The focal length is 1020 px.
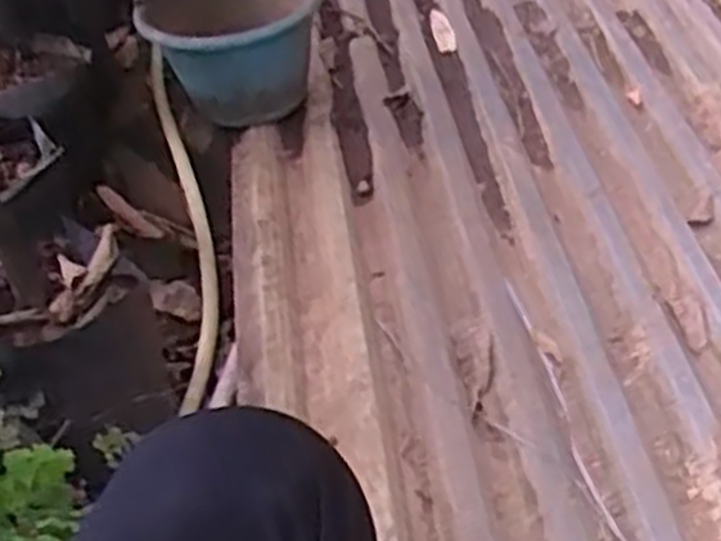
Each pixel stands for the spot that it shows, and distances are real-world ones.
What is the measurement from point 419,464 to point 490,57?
0.745 metres

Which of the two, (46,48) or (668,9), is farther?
(668,9)

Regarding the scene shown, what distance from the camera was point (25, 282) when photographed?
101.7 cm

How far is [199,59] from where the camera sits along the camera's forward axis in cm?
131.0

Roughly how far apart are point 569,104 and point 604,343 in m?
0.458

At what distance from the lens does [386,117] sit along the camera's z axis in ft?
4.597

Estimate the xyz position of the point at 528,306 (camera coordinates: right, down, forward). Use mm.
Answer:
(189, 40, 1134)

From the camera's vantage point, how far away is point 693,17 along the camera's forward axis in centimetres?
161.6

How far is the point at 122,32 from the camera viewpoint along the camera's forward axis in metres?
1.579

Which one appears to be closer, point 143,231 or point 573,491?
point 573,491

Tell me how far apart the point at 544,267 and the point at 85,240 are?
1.692 ft

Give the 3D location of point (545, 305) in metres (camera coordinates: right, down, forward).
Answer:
(0.208, 0.039, 1.139)

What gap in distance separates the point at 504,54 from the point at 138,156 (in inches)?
21.92

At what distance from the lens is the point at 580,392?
103.5 centimetres

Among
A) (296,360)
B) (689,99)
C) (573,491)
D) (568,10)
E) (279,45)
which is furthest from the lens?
(568,10)

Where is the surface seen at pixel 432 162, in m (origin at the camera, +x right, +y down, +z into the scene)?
(0.095, -0.141, 1.337)

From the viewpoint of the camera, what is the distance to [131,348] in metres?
0.901

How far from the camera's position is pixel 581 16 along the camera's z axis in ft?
5.235

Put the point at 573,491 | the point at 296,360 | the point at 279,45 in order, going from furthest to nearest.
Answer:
the point at 279,45 → the point at 296,360 → the point at 573,491

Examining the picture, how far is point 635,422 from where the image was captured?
1.018 metres

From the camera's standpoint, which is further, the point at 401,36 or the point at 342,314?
the point at 401,36

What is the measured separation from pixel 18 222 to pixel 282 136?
41.2cm

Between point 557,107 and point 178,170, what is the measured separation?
52.6 cm
